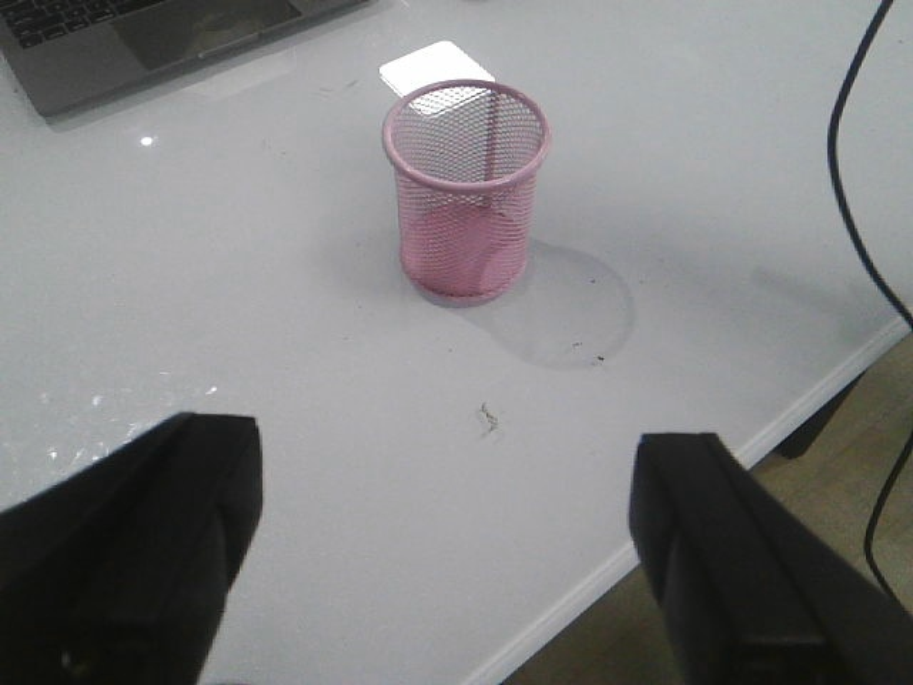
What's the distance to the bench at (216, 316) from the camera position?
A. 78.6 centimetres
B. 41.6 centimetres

B

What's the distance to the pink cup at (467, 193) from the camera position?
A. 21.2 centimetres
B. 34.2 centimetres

B

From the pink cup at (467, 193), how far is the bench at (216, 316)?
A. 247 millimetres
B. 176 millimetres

B

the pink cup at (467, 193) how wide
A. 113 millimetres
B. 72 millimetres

B

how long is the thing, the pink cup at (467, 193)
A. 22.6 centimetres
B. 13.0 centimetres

B

